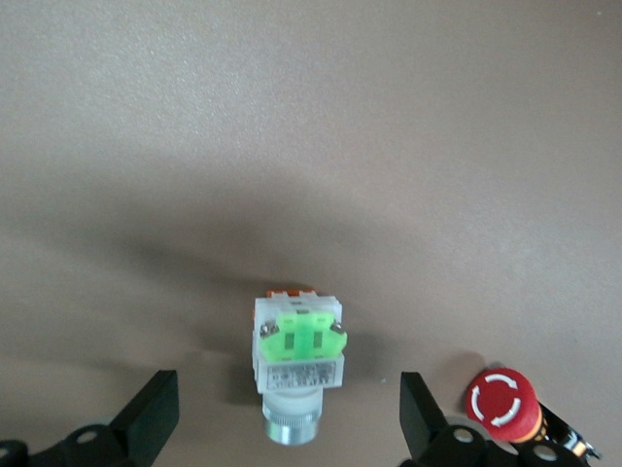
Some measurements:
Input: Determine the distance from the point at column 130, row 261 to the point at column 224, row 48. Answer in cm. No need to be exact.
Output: approximately 10 cm
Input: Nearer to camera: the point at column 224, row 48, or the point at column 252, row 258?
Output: the point at column 224, row 48
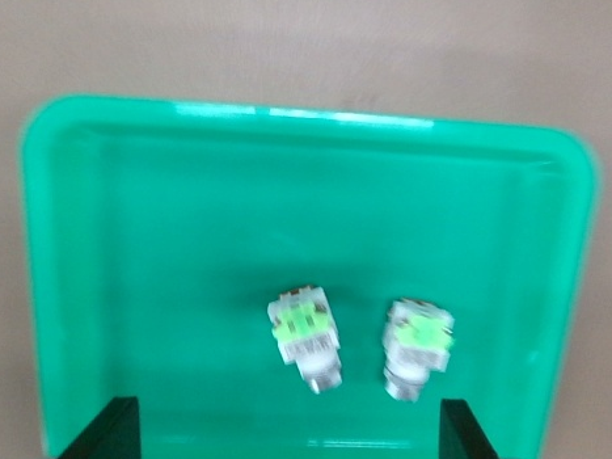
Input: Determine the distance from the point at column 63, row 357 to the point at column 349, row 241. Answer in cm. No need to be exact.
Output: approximately 19 cm
